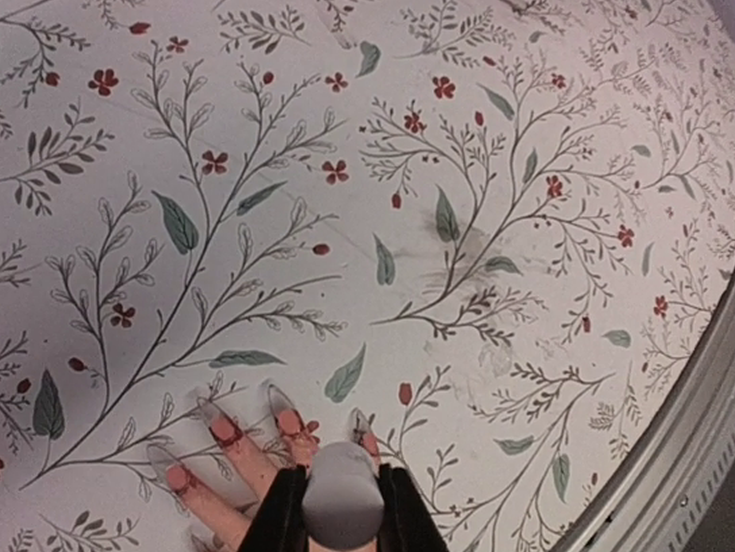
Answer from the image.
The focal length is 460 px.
Please compare the spot at (406, 340) and the spot at (470, 49) and say which is nearer to the camera.
A: the spot at (470, 49) B: the spot at (406, 340)
B
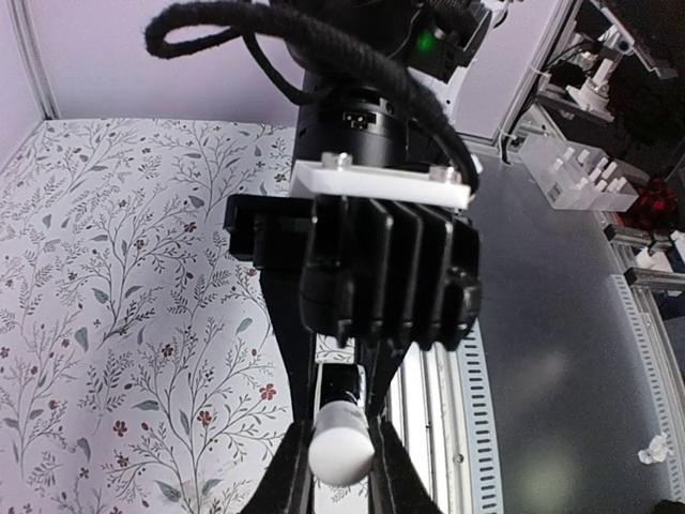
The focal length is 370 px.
Please compare the spot at (647, 139) and the spot at (406, 78) and say which is nearer to the camera.
A: the spot at (406, 78) B: the spot at (647, 139)
A
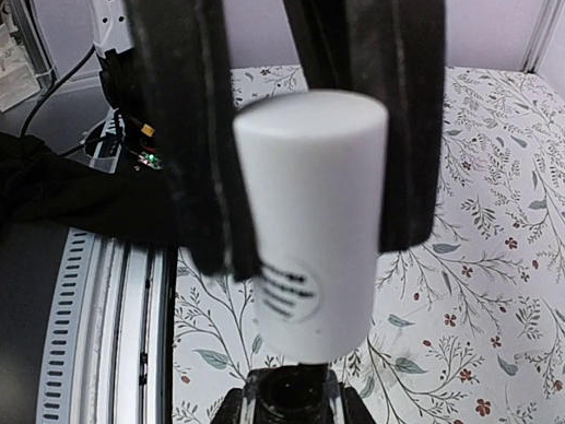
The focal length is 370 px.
Please compare the spot at (4, 399) and the spot at (44, 63) and say which is nearer to the camera.
A: the spot at (44, 63) B: the spot at (4, 399)
B
